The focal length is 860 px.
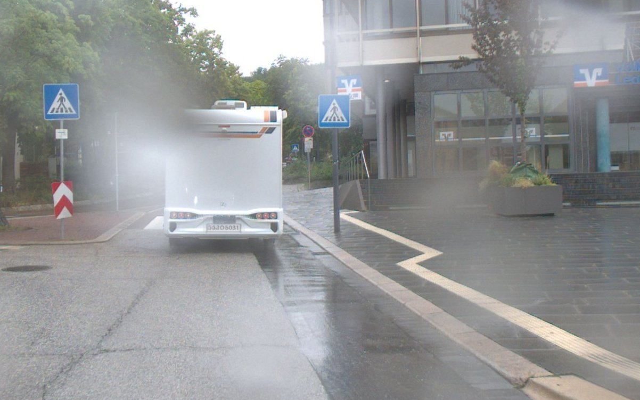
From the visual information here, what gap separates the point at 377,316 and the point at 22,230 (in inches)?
547

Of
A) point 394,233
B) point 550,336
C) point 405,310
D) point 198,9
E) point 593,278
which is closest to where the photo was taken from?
point 550,336

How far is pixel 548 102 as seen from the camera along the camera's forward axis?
3270 cm

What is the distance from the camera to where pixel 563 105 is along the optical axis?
107 ft

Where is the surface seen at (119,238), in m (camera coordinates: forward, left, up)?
(19.15, 4.51, -0.82)

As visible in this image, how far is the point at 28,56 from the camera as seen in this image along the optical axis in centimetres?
2056

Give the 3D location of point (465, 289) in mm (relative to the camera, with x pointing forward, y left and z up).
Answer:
(10697, -1768, -1044)

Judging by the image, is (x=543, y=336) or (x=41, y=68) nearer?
(x=543, y=336)

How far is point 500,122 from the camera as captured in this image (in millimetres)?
36286

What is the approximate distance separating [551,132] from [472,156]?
9.83 ft

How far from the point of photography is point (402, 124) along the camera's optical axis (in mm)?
52721

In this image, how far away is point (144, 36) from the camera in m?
40.7

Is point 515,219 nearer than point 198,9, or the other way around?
point 515,219

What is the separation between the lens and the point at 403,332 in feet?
27.4

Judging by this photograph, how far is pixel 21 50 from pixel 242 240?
9509 millimetres

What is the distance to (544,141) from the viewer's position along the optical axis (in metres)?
32.7

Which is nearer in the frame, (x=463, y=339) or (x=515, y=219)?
(x=463, y=339)

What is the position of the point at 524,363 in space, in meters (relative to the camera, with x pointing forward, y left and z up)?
(6.72, -1.55, -1.19)

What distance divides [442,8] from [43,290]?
3462cm

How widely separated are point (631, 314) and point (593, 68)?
2534cm

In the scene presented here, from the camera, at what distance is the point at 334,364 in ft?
67.3

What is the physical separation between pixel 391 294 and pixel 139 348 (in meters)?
4.25

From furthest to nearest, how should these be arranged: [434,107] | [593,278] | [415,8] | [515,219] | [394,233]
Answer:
[415,8] → [434,107] → [515,219] → [394,233] → [593,278]
